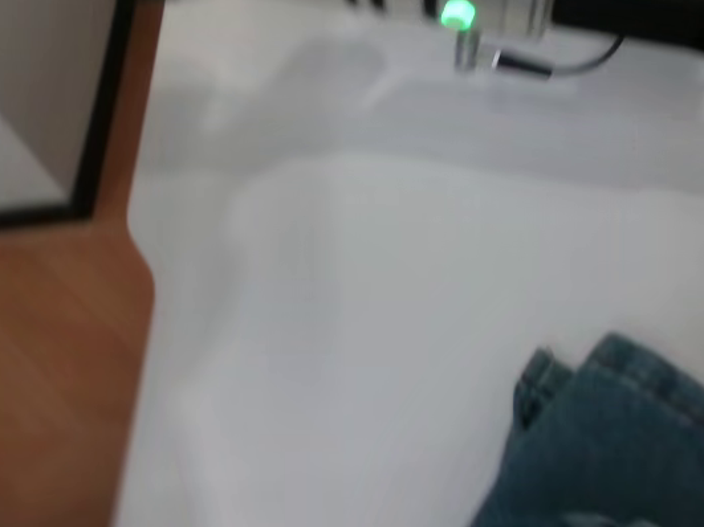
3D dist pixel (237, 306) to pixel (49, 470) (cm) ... 82.7
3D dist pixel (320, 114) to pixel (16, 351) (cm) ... 92.4
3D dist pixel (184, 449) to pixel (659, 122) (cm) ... 27.4
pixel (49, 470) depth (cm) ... 108.7
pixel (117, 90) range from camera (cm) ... 147.1
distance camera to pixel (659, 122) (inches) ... 15.6
